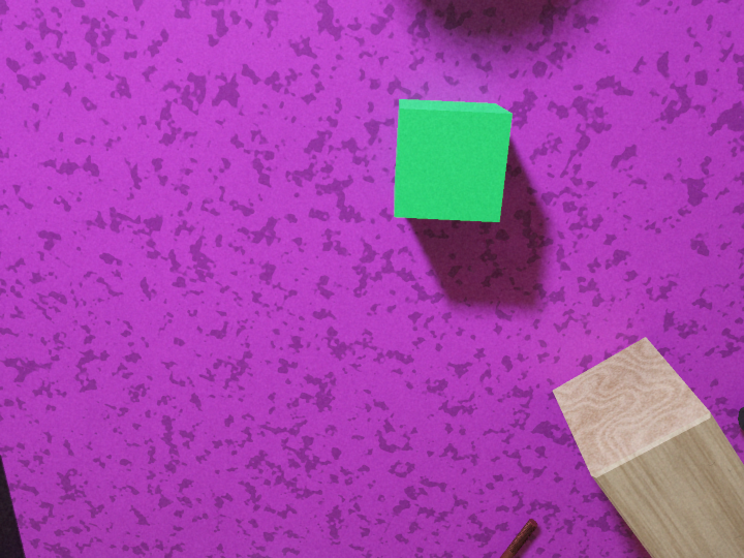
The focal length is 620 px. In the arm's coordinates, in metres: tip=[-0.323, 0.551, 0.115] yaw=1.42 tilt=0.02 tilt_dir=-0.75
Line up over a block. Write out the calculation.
Block: at (451, 160)
Spot straight below the gripper: (389, 203)
Gap right in the image: about 0.021 m
Gap up in the image: about 0.024 m
Image right, in the arm's axes = (cos(yaw), sin(yaw)) = (cos(1.42), sin(1.42)) = (0.150, 0.989)
Image up, in the arm's axes = (-sin(yaw), cos(yaw)) = (-0.989, 0.150)
Move = gap right * image right + gap up * image up = 0.021 * (0.150, 0.989) + 0.024 * (-0.989, 0.150) = (-0.021, 0.024) m
New position = tip + move = (-0.323, 0.551) + (-0.021, 0.024) = (-0.344, 0.575) m
Length of the move = sqrt((-0.021)^2 + 0.024^2) = 0.032 m
Already lined up (within 0.02 m)? 0.032 >= 0.02, so no
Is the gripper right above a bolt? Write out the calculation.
Bolt: at (520, 539)
Spot straight below the gripper: (389, 203)
Gap right in the image: about 0.067 m
Gap up in the image: about -0.166 m
Image right, in the arm's axes = (cos(yaw), sin(yaw)) = (cos(1.42), sin(1.42)) = (0.150, 0.989)
Image up, in the arm's axes = (-sin(yaw), cos(yaw)) = (-0.989, 0.150)
Move = gap right * image right + gap up * image up = 0.067 * (0.150, 0.989) + (-0.166) * (-0.989, 0.150) = (0.174, 0.041) m
New position = tip + move = (-0.323, 0.551) + (0.174, 0.041) = (-0.149, 0.592) m
Length of the move = sqrt(0.174^2 + 0.041^2) = 0.179 m
Lined up (within 0.02 m)? 0.179 >= 0.02, so no
